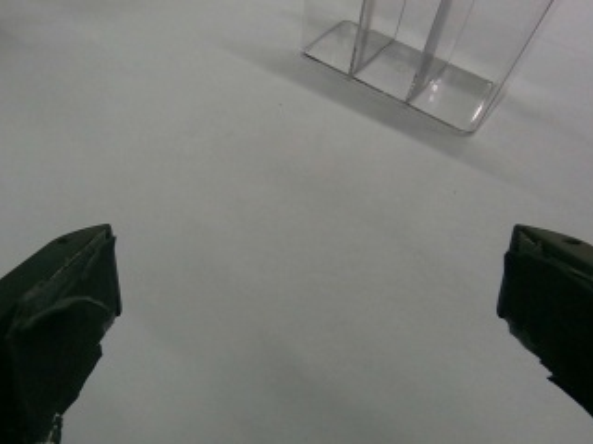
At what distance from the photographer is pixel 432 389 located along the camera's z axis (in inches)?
6.41

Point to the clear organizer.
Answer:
[423,50]

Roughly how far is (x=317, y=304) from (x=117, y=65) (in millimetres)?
211

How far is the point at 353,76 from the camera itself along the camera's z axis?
267mm

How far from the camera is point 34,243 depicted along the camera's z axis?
0.186 metres

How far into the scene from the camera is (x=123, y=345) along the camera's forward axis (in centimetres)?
16.3

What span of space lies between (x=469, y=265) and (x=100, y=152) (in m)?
0.203

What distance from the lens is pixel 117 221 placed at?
19.7cm

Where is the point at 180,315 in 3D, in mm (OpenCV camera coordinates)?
(-51, 41, 172)

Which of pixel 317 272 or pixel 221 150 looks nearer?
pixel 317 272

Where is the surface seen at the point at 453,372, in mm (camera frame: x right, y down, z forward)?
(63, 61, 167)

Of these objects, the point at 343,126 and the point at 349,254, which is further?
the point at 343,126

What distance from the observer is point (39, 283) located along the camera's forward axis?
6.2 centimetres

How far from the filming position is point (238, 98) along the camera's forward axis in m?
0.251

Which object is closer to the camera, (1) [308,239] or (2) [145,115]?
(1) [308,239]

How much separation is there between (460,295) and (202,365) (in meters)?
0.117

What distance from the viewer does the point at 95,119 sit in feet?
0.770

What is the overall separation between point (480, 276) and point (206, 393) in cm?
13.3
